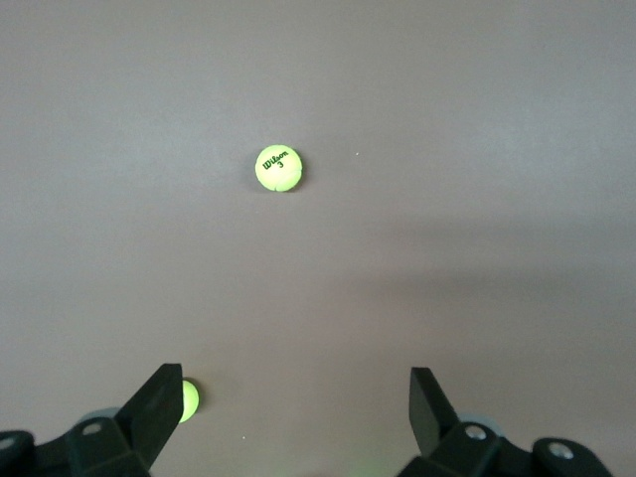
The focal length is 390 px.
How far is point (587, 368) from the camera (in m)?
0.655
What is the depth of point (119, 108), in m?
0.594
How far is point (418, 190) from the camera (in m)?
0.611
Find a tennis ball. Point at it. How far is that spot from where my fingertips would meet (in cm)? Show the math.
Where the fingertips would meet: at (296, 388), depth: about 16.4 cm
Tennis ball: at (279, 166), depth: about 54.7 cm
Ahead = object depth - fingertip depth = 54.7 - 16.4 = 38.3 cm
Right of the fingertips: about -4.8 cm
Down from the fingertips: about -17.0 cm
Total distance = sqrt(ahead^2 + right^2 + down^2) = sqrt(38.3^2 + (-4.8)^2 + (-17.0)^2) = 42.2 cm
